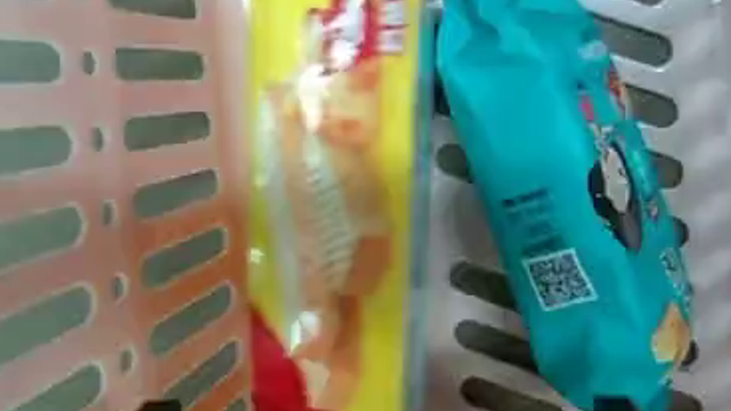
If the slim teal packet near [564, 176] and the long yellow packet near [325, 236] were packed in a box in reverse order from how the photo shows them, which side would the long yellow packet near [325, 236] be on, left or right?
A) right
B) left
A
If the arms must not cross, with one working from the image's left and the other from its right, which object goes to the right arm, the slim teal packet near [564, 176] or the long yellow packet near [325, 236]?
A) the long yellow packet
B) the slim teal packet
B
